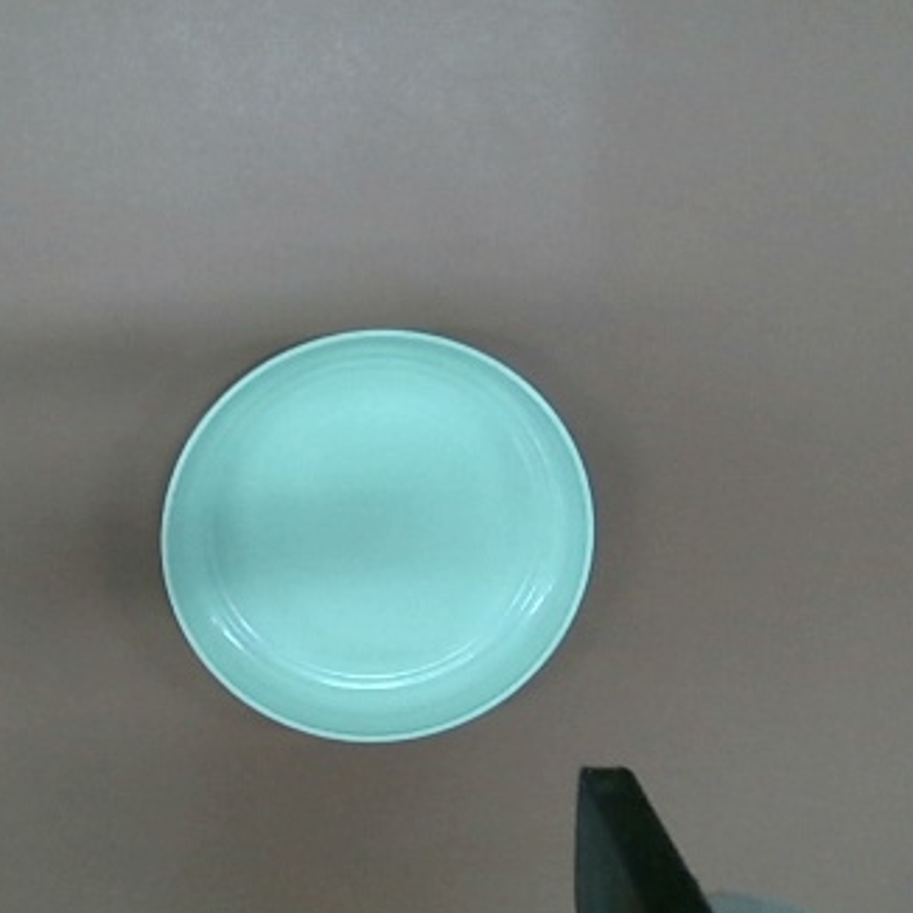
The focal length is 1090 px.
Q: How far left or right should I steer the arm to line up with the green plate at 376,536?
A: Right by 0.033 m
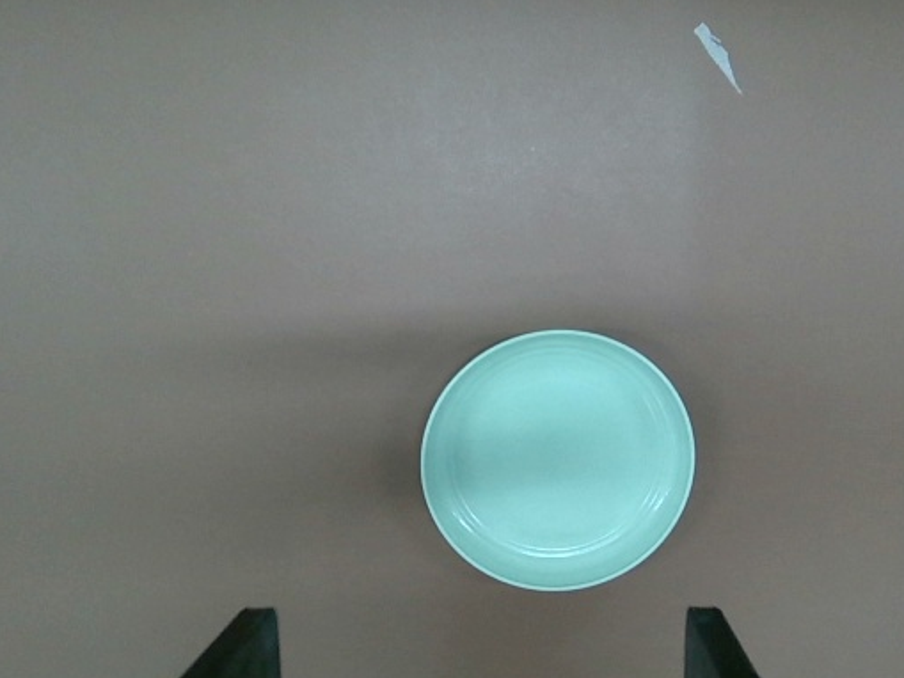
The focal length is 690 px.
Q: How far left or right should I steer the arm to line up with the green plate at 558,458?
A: Right by 0.033 m
